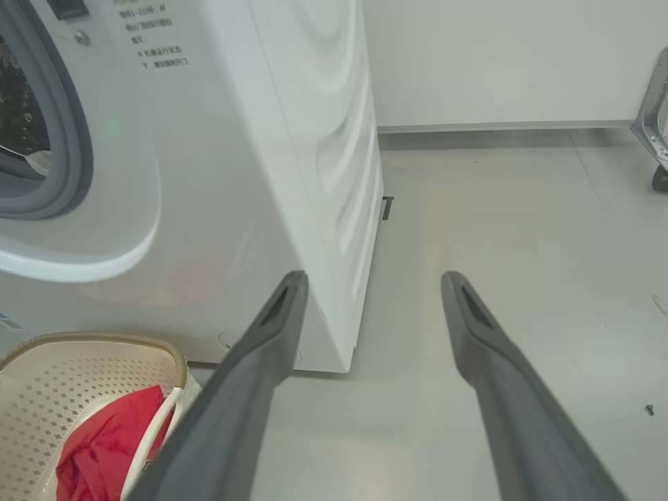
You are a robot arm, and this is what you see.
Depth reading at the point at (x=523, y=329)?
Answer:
530 mm
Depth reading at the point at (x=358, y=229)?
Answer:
565 mm
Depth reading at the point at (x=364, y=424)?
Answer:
468 mm
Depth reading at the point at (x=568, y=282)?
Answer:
579 mm
